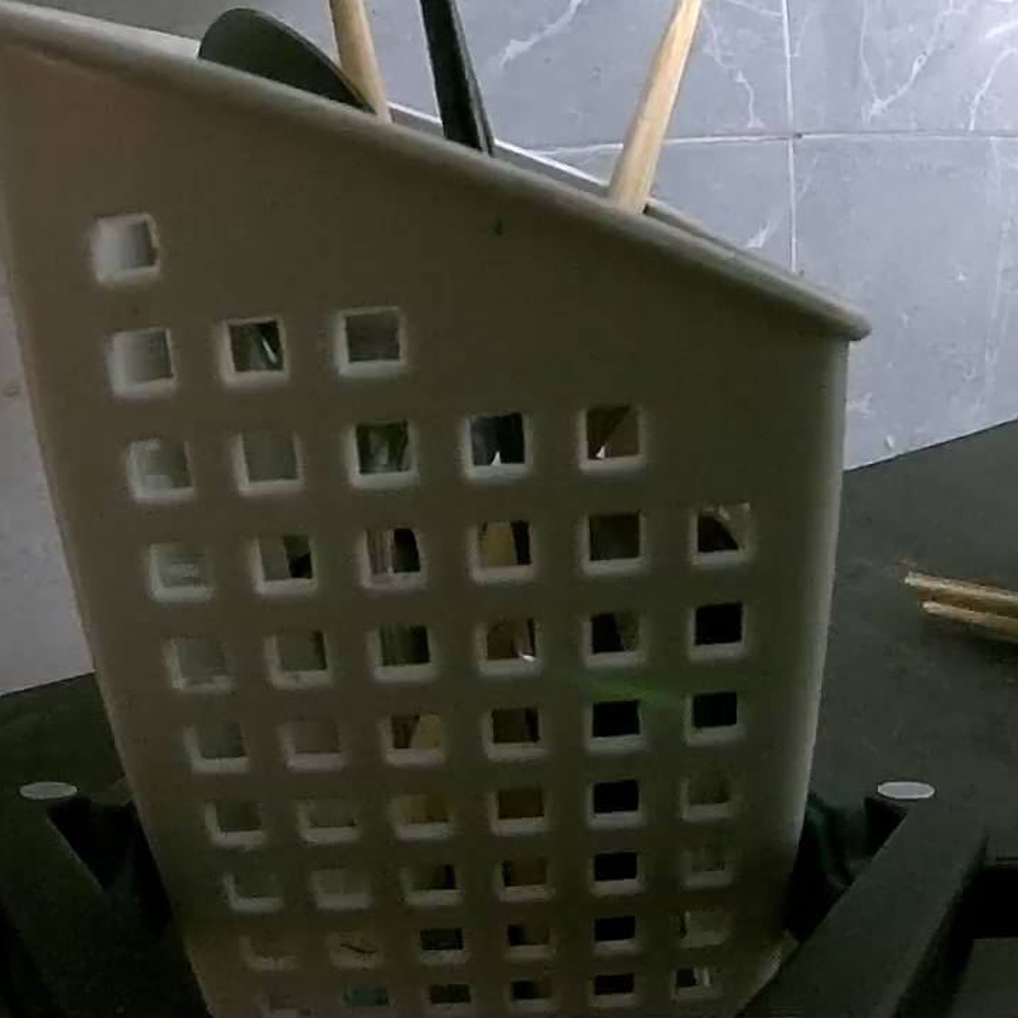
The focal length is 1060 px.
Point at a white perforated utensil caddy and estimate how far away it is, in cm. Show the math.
Pixel: (465, 576)
Opposite edges: (55, 508), (827, 603)
Size in the image = √((827 - 55)² + (603 - 508)²) = 778 px
Physical size ≈ 6.9 cm
Depth = focal length · physical size / size in the image = 1060 · 6.9 / 778 = 9.4 cm
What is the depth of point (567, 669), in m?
0.093
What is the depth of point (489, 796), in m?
0.099
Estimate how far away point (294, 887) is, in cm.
10.2
